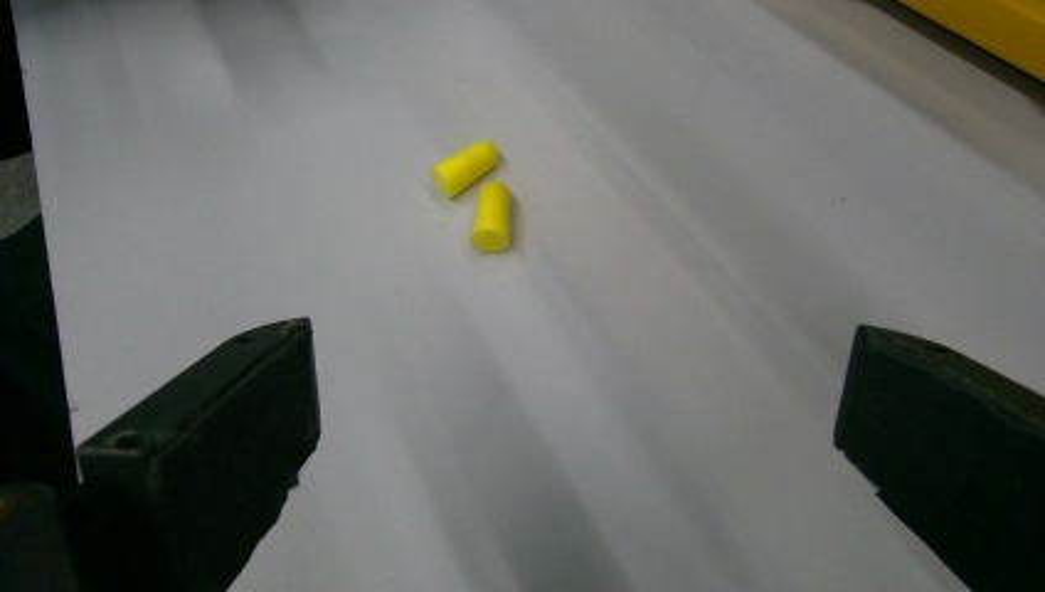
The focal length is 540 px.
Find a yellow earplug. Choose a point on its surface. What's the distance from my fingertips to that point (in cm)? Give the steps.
Where the fingertips would meet: pixel (564, 327), depth ≈ 11.2 cm
Yellow earplug: pixel (467, 166), depth ≈ 18.7 cm
Forward = object depth − fingertip depth = 18.7 − 11.2 = 7.5 cm
Right of the fingertips ≈ -2.8 cm
Down from the fingertips ≈ -5.2 cm
Total distance = √(forward² + right² + down²) = √(7.5² + (-2.8)² + (-5.2)²) = 9.5 cm
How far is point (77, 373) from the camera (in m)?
0.18
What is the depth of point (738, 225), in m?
0.17
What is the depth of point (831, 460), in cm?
13.5
